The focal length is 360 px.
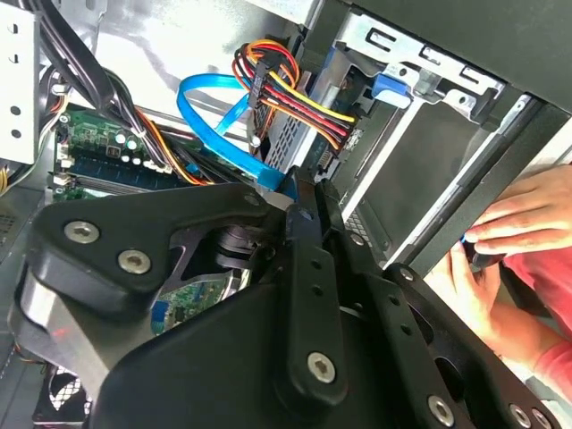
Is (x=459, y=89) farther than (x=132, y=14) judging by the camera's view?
No

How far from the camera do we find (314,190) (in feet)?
0.466

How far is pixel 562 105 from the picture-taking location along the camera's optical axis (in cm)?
15.8

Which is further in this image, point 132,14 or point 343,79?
point 132,14

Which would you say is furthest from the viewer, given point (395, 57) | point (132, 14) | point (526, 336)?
point (526, 336)

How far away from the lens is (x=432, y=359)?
7.7 cm

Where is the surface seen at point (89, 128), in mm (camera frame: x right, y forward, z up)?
(-160, 289, 70)

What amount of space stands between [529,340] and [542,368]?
0.179ft

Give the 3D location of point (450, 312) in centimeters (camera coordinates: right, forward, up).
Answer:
(5.0, 10.6, -3.0)

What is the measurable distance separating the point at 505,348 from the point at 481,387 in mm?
662

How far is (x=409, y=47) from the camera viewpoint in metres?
0.136

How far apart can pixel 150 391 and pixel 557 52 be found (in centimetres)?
18.4

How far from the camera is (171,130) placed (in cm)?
31.1

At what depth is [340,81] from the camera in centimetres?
16.6

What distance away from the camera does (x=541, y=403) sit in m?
0.084

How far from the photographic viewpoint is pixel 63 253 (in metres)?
0.063

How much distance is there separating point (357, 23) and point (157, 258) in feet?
0.358

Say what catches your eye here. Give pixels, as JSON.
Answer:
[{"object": "blue flat cable", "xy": [198, 120]}]
